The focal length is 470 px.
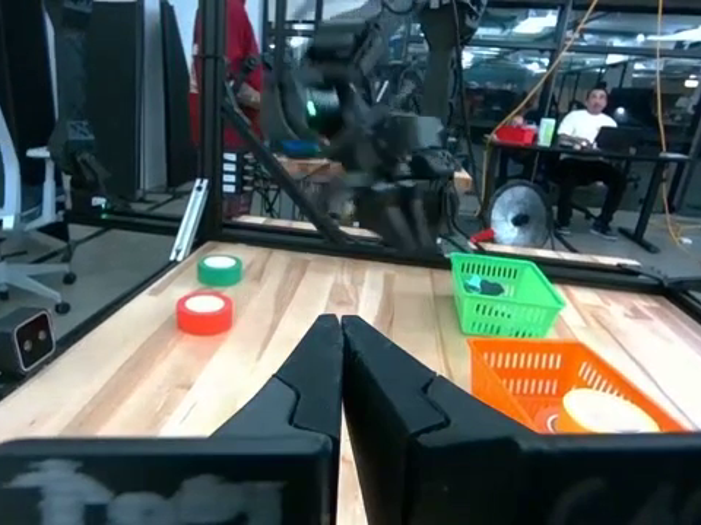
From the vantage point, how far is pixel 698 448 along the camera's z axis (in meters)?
0.04

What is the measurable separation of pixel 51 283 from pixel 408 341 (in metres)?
2.51

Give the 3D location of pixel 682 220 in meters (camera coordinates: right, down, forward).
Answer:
(2.625, -0.331, 4.051)

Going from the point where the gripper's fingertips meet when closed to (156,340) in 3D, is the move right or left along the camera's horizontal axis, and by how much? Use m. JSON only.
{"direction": "left", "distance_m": 0.201}

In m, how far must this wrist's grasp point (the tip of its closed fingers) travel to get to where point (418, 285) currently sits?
0.60

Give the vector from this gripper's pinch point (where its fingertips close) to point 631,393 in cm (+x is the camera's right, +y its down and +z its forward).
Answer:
(22.0, 8.4, 28.6)

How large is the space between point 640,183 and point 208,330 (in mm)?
4163

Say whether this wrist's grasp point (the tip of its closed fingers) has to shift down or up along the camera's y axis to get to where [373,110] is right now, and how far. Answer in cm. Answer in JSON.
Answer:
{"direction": "up", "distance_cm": 18.0}

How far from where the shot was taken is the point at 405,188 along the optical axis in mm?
508

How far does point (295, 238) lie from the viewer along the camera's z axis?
797 millimetres

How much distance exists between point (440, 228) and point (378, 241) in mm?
268

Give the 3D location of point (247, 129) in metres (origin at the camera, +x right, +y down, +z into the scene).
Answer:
(-0.165, -0.212, 0.744)

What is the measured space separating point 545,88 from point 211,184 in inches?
143.56

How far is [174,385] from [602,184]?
4005 millimetres

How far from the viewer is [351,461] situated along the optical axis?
352 millimetres

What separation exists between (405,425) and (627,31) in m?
4.45

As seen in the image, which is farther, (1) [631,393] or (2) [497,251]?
(2) [497,251]

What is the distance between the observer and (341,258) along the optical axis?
30.39 inches

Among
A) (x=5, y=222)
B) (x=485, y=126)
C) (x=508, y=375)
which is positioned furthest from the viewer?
(x=485, y=126)

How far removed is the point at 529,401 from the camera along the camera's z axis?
0.45 m

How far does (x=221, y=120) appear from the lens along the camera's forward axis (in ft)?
2.40

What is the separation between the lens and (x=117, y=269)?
2676 mm

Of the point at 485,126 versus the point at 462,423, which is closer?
the point at 462,423

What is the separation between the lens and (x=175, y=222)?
813 millimetres

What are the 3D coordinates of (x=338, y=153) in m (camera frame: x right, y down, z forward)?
(-0.015, -0.116, 0.510)

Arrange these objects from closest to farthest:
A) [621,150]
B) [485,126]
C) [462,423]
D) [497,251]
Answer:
[462,423] → [497,251] → [621,150] → [485,126]

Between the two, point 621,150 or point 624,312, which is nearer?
point 624,312
